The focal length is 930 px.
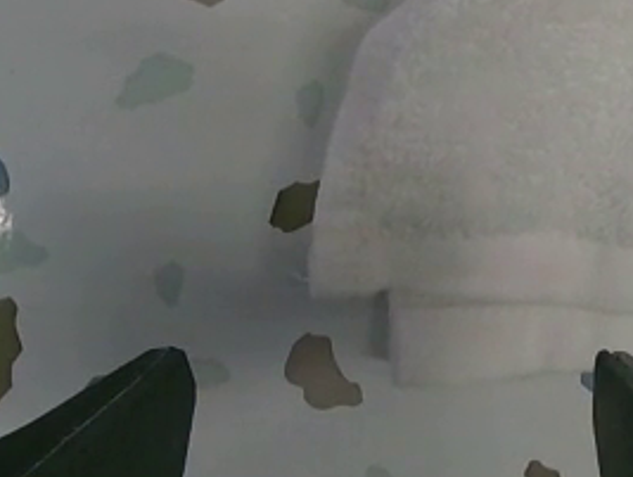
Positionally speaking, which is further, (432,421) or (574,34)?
(432,421)

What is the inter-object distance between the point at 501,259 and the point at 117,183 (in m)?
0.08

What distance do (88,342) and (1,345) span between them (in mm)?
15

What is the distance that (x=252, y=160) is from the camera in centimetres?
17.3

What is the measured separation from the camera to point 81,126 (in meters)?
0.17

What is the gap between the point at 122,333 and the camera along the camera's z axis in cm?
18.0

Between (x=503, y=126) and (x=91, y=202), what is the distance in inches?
3.08

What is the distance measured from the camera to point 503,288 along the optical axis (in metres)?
0.19

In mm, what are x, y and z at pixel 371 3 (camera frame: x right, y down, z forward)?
(10, -43, 168)

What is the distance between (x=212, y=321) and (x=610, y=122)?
8.8cm

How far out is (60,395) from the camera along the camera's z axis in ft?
0.60

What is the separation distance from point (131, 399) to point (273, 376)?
66 millimetres

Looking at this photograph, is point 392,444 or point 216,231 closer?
point 216,231

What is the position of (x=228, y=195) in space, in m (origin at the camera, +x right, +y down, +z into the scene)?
(-0.016, -0.008, 0.175)

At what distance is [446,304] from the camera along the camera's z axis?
18.9cm

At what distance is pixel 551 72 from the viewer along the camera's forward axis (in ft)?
0.58

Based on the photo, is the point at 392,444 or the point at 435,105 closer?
the point at 435,105

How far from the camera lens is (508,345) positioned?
0.19 metres

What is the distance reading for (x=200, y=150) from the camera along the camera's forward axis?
0.563 ft

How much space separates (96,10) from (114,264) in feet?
0.15

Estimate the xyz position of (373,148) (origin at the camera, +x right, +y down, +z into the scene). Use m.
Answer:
(0.011, -0.017, 0.176)
